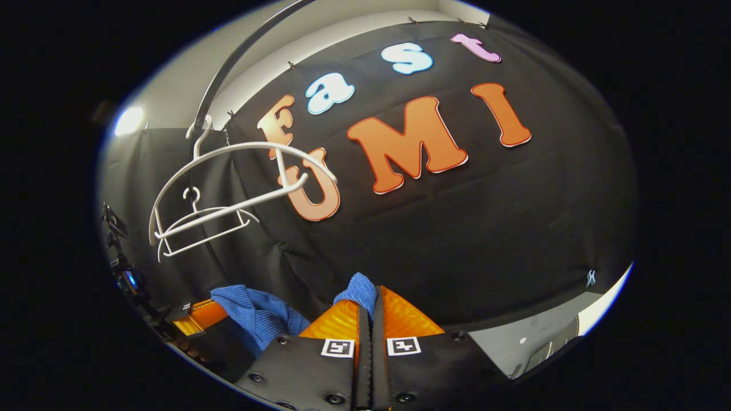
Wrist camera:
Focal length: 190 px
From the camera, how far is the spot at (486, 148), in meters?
It's 0.541 m away.
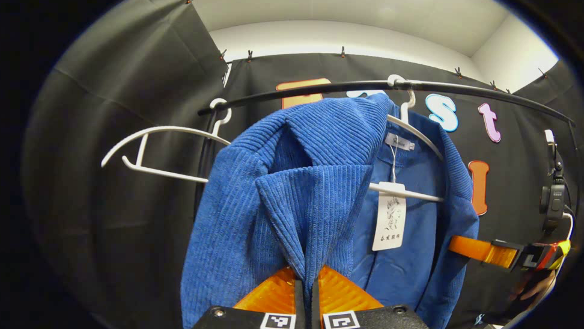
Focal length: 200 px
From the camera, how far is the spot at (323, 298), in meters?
It's 0.078 m away.
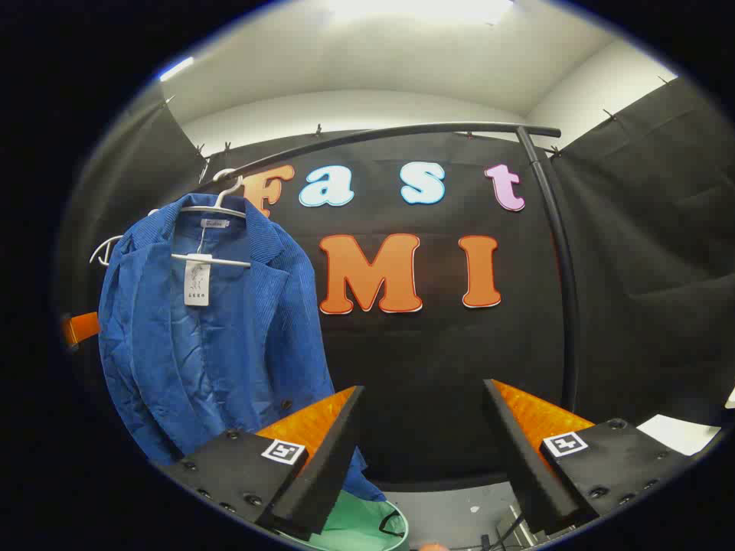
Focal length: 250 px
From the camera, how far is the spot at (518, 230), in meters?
It's 0.940 m away.
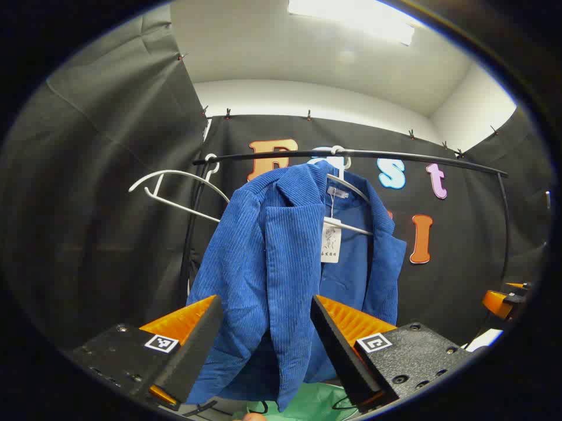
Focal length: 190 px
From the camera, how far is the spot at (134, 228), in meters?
It's 0.540 m away.
